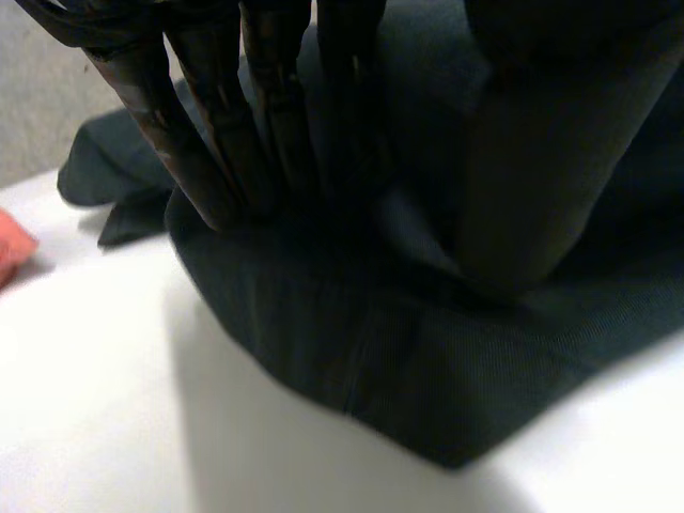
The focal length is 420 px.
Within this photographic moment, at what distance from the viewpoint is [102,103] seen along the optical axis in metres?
0.560

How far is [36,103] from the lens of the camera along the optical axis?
526 millimetres

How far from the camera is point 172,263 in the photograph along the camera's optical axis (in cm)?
22.5

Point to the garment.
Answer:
(406, 364)

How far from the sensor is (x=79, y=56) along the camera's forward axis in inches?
20.78

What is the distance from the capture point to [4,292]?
0.238 meters

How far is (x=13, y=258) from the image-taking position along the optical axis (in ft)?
0.798

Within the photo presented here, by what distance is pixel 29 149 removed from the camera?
0.541 m

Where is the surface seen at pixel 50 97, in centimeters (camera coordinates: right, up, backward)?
(-37.4, 20.8, -53.1)

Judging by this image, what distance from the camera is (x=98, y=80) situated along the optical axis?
547 mm
